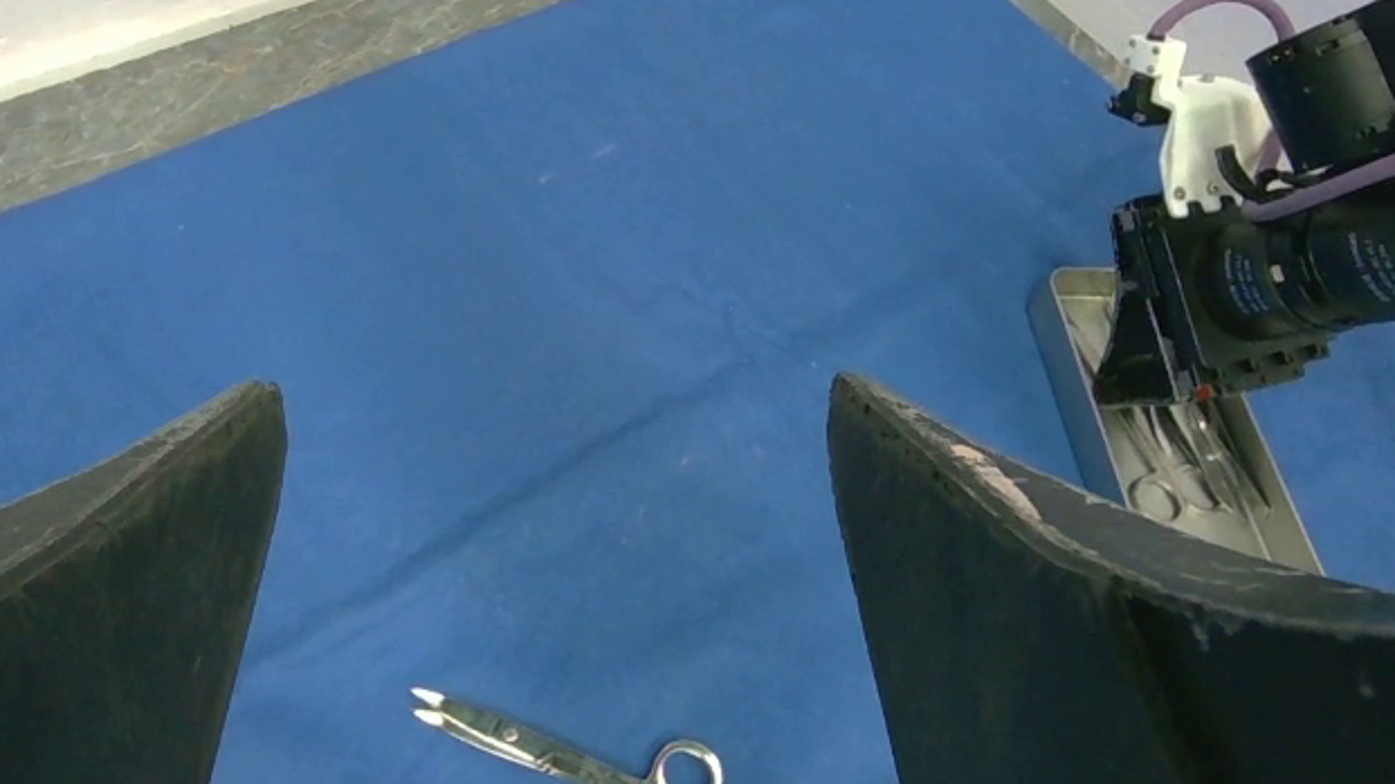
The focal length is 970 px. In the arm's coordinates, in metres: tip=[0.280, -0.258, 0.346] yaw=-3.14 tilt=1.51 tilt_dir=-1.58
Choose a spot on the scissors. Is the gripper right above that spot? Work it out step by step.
Scissors: at (481, 726)
Going straight down, the gripper lands at: (500, 766)
Error right in the picture ≈ -0.009 m
Error up in the picture ≈ 0.015 m
Picture right, in the arm's axes = (cos(yaw), sin(yaw)) = (cos(-3.14), sin(-3.14)) = (-1.000, -0.002)
Picture up, in the arm's axes = (-sin(yaw), cos(yaw)) = (0.002, -1.000)
Move = error right * picture right + error up * picture up = -0.009 * (-1.000, -0.002) + 0.015 * (0.002, -1.000) = (0.009, -0.015) m
Target = tip + move = (0.280, -0.258) + (0.009, -0.015) = (0.289, -0.273) m
Distance to move = sqrt(0.009^2 + (-0.015)^2) = 0.017 m
Lined up (within 0.02 m)? 0.017 < 0.02, so yes
